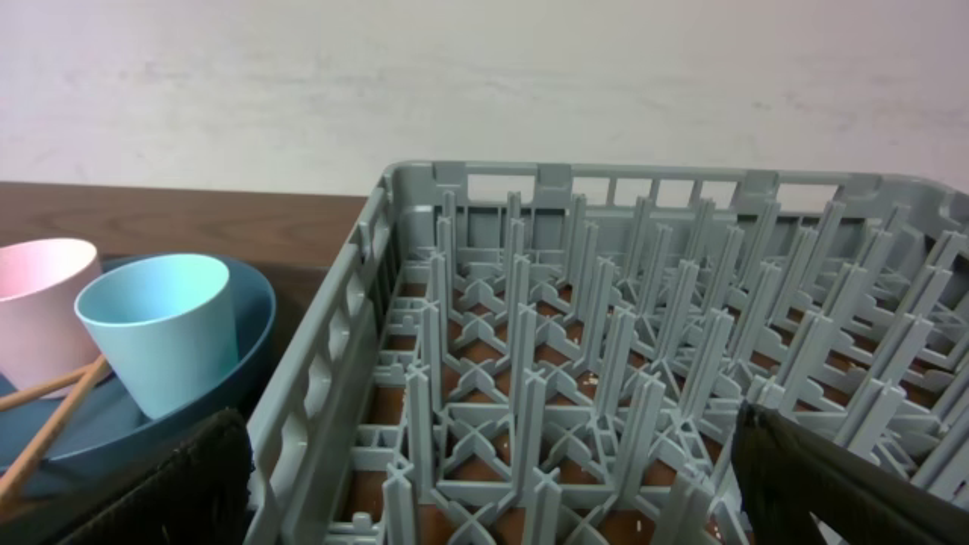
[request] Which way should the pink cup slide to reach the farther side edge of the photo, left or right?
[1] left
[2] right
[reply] [2]
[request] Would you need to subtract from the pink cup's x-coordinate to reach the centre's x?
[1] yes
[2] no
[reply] [2]
